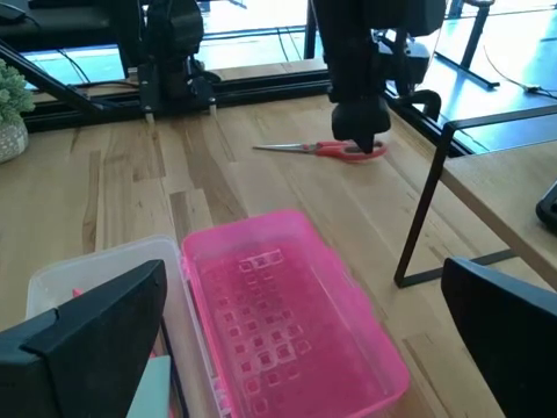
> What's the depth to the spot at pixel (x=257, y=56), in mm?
It's 2904 mm away.
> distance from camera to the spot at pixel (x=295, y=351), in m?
Its depth is about 0.322 m.
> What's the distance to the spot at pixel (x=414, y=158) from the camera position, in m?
Depth: 0.564 m.
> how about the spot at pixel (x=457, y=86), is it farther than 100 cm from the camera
yes
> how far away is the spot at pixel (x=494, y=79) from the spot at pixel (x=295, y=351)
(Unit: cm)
About 333.2 cm.
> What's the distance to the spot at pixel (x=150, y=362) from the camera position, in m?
I'd estimate 0.303 m.
